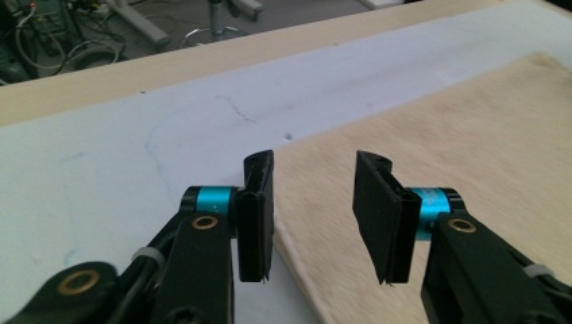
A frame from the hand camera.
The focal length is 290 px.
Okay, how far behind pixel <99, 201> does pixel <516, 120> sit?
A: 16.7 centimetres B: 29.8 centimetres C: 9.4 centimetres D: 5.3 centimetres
C
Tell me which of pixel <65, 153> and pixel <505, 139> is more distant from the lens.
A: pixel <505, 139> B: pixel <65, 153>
A
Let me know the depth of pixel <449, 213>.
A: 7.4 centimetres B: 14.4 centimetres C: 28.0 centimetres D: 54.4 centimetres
A
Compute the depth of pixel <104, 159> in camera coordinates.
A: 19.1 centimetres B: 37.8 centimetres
A
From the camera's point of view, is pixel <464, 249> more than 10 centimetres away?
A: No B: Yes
A
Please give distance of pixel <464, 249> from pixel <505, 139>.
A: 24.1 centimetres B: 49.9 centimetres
A
